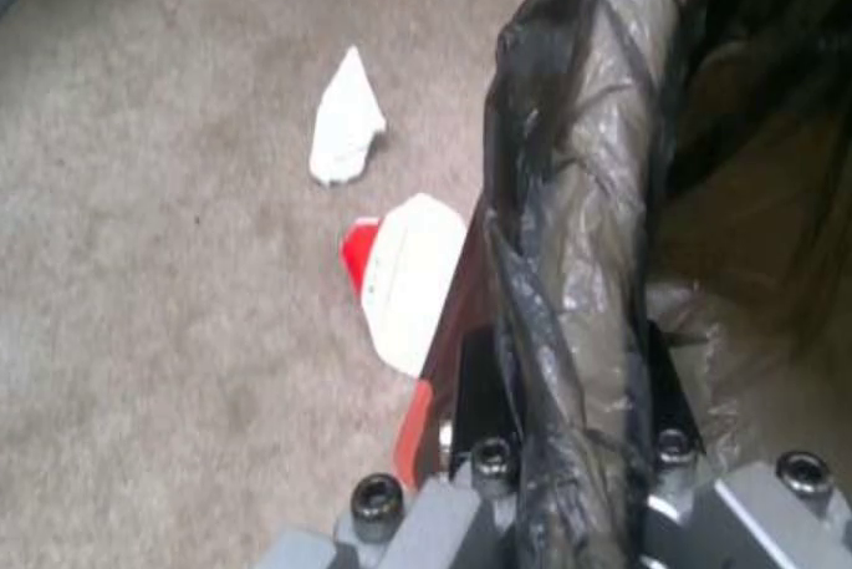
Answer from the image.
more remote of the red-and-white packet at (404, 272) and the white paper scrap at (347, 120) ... The white paper scrap.
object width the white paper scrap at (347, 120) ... 6.5 cm.
